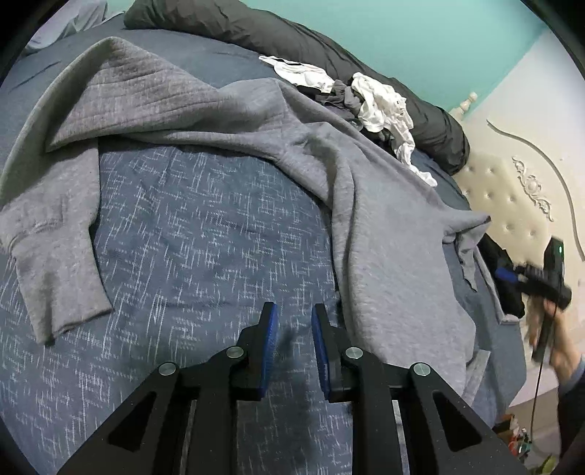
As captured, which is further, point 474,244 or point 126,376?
point 474,244

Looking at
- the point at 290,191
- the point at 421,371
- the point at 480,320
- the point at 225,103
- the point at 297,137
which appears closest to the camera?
the point at 421,371

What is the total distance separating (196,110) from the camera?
17.1 centimetres

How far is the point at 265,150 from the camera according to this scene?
24.3 centimetres

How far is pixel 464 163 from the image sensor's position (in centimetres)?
88.9

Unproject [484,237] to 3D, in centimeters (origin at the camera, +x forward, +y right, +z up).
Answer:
(55.4, 64.6, 3.2)

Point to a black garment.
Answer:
(508, 284)

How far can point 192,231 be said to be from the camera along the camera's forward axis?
0.541ft

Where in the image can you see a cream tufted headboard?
[512,190]

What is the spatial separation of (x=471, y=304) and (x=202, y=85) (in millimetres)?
624

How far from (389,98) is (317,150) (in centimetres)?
43.5

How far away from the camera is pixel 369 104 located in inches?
19.26

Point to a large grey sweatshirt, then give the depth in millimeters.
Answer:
(234, 120), 212 millimeters

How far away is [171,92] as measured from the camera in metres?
0.147

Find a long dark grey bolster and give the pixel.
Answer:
[292,40]

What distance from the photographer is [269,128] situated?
0.852 feet

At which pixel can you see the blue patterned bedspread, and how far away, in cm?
(204,234), 17.0 cm

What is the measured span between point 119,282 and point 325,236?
0.201 metres

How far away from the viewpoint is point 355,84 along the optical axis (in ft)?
1.647

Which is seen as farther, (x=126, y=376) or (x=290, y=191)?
(x=290, y=191)

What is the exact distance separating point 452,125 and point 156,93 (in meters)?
1.274

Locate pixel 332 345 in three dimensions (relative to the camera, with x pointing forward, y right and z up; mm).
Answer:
(83, 16, -39)
